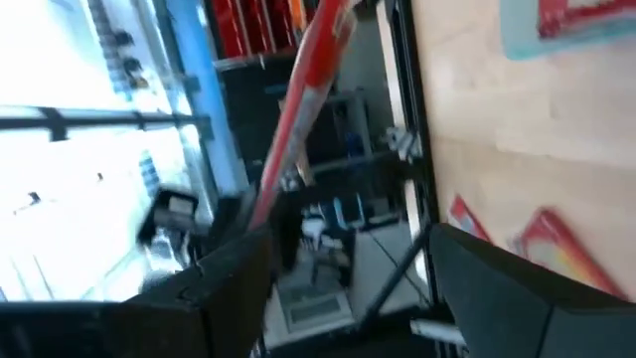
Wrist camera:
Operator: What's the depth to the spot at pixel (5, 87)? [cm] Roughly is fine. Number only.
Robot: 255
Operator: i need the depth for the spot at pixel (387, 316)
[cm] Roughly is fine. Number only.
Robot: 75
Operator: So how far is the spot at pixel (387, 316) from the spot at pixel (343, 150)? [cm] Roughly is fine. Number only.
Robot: 281
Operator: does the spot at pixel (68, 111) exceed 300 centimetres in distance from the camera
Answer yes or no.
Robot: No.
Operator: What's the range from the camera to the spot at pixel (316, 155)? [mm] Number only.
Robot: 3371
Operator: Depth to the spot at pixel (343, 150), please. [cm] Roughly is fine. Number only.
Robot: 348
